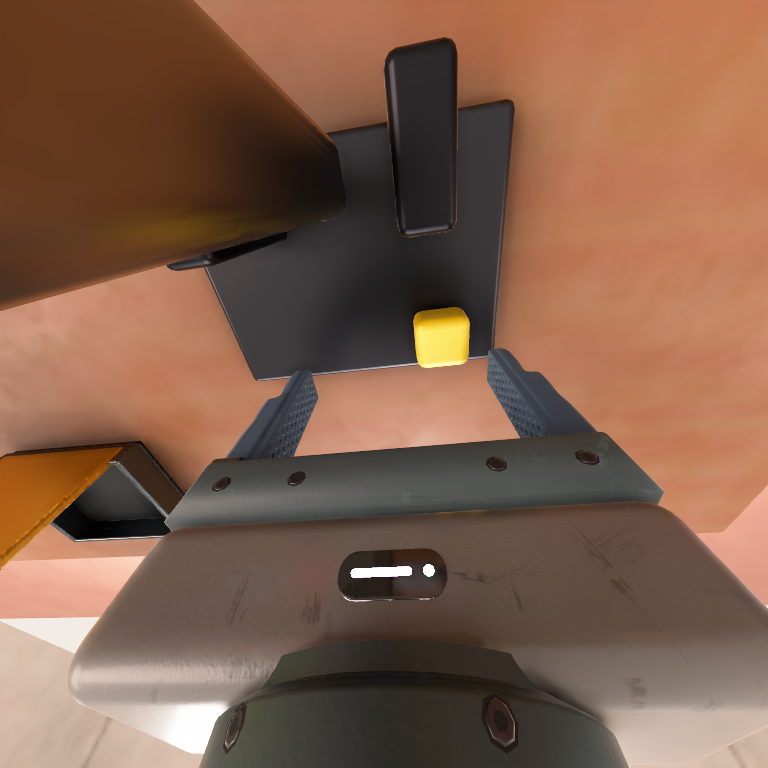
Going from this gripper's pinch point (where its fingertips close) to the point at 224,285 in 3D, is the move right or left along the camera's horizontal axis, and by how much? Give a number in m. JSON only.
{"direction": "left", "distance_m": 0.097}

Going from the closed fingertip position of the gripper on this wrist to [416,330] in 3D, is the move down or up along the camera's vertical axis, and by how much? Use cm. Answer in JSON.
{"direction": "up", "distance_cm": 2.2}

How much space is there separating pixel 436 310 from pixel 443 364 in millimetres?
29

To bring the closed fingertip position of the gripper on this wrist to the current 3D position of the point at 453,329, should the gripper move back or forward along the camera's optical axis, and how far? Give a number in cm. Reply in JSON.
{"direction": "back", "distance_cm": 2.3}

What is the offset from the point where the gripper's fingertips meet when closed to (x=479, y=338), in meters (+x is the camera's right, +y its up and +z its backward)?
(0.049, 0.022, -0.005)

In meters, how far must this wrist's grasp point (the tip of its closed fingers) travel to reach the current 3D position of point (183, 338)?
0.152

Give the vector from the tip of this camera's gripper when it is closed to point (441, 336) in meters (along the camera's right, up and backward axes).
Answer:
(0.021, 0.019, 0.021)

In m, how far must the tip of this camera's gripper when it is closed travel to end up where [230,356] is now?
0.125

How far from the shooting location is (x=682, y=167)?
0.136 m

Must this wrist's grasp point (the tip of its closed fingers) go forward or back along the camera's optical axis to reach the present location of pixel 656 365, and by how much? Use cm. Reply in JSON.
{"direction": "forward", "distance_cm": 3.1}

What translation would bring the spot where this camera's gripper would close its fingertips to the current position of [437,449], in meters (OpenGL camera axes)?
(0.006, -0.023, 0.089)

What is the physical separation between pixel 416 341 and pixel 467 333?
26mm

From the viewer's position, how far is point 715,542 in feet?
5.671

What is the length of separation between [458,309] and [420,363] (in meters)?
0.035

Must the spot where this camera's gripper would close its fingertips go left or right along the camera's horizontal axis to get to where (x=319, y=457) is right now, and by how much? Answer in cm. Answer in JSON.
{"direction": "left", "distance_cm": 2.7}

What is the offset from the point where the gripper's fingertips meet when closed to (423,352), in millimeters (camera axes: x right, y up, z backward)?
(12, 11, 15)

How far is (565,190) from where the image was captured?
142 mm

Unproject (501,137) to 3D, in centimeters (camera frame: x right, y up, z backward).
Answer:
(5.0, 10.4, -11.9)

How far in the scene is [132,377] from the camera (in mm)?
213

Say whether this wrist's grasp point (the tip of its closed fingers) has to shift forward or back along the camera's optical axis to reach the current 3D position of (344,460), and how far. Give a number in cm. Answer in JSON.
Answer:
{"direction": "back", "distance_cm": 8.7}
